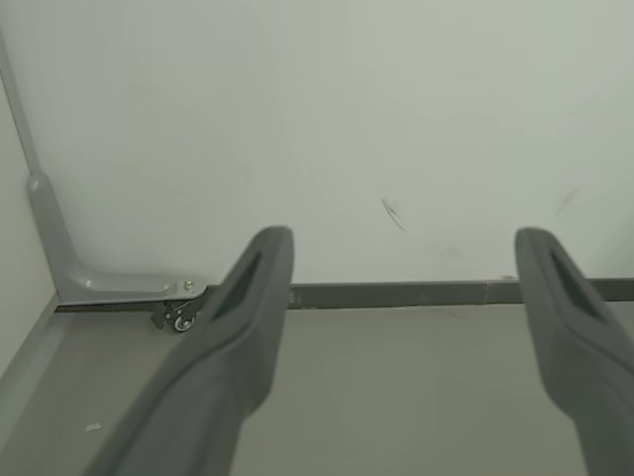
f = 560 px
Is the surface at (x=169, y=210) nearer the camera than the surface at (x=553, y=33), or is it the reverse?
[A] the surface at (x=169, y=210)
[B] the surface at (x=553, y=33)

B

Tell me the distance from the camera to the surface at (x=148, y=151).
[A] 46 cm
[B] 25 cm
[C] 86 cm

C

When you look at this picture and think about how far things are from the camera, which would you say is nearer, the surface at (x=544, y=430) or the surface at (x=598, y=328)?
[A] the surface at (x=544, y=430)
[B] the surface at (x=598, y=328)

B

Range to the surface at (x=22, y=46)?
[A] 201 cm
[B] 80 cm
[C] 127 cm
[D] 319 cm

B

